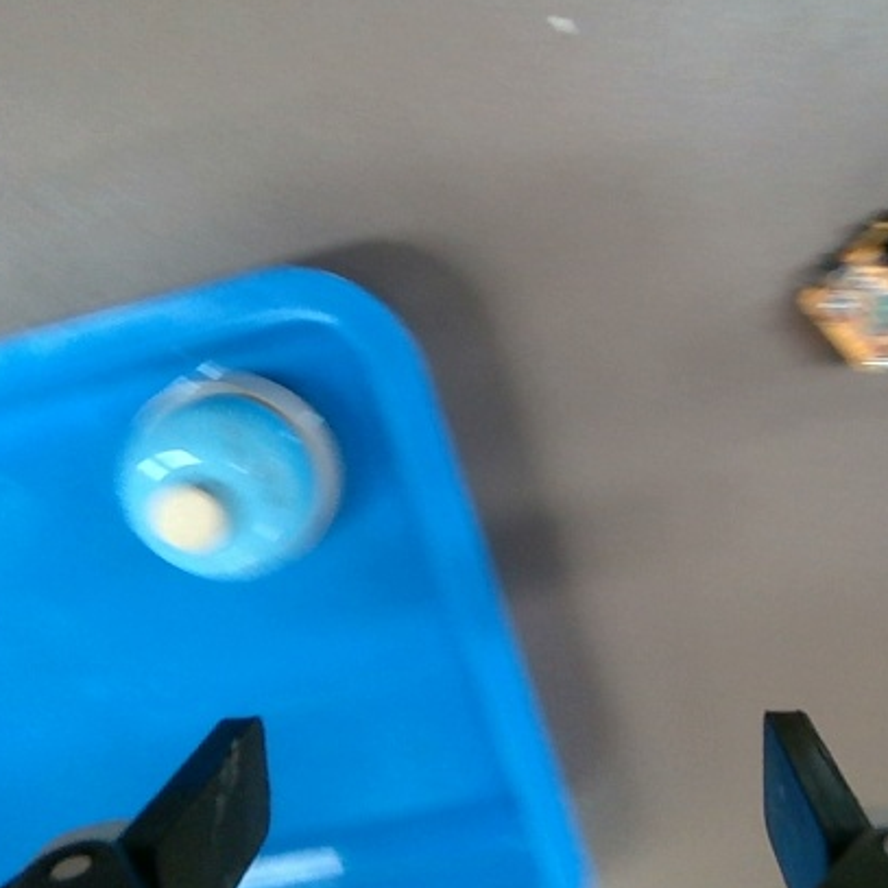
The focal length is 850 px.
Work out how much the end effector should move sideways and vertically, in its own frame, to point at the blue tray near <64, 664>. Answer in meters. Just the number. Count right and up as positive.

-0.174, -0.046

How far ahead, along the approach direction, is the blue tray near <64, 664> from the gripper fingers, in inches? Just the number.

5.6

